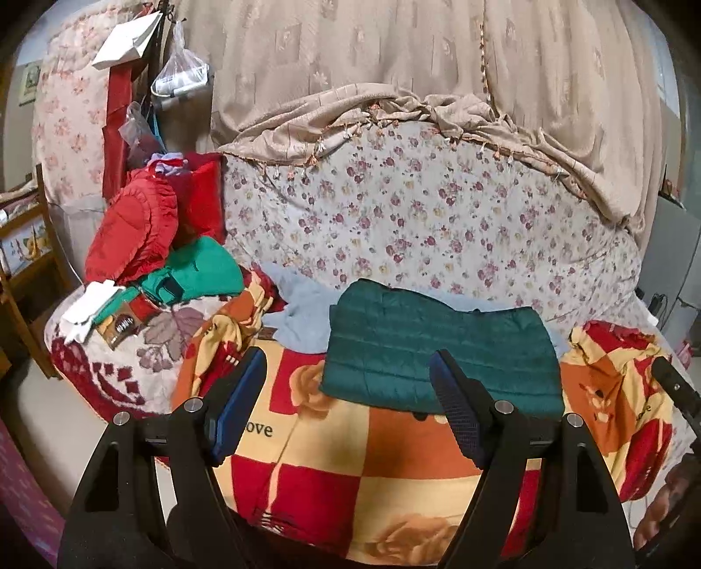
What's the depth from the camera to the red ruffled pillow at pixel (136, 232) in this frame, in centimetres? roughly 44.9 centimetres
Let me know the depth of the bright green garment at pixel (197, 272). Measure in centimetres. roughly 55.0 centimetres
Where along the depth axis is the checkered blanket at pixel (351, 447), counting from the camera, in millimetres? roughly 346 millimetres
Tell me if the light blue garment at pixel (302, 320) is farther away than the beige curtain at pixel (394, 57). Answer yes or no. no
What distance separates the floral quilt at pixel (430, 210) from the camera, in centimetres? roughly 66.8 centimetres
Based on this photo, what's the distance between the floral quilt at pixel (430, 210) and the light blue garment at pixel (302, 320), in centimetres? roughly 42.5 centimetres
